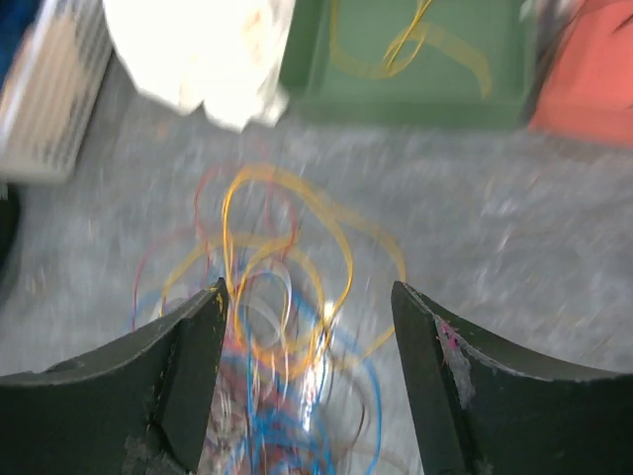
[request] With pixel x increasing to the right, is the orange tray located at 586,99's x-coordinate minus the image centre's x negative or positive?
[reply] Positive
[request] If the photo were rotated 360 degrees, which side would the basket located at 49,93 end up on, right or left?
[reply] Left
